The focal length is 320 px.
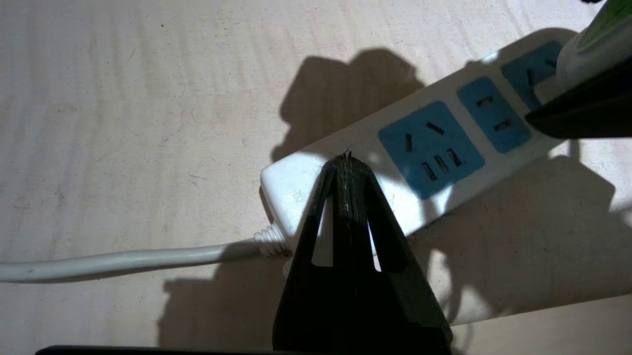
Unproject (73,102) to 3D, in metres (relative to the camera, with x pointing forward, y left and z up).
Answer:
(0.147, 0.113, 0.038)

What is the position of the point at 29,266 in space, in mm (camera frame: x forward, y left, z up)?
(132, 120, -35)

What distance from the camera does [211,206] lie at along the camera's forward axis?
0.147 m

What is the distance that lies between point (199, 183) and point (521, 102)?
0.147 m

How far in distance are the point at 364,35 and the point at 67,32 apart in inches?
5.81

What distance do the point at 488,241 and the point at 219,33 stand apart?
17.3 cm

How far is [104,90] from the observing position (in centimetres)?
14.9

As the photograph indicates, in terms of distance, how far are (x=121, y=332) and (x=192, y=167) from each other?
0.079 m

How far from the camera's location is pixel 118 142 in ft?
0.477

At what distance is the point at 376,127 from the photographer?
133 millimetres

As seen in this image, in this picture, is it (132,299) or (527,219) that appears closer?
(132,299)

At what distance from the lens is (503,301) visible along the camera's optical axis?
158 mm

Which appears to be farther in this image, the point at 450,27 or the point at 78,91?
the point at 450,27

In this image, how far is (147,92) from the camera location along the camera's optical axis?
0.497ft

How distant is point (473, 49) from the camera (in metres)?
0.179

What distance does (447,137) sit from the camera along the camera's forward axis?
0.132 meters

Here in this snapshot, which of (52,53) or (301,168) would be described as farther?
(52,53)
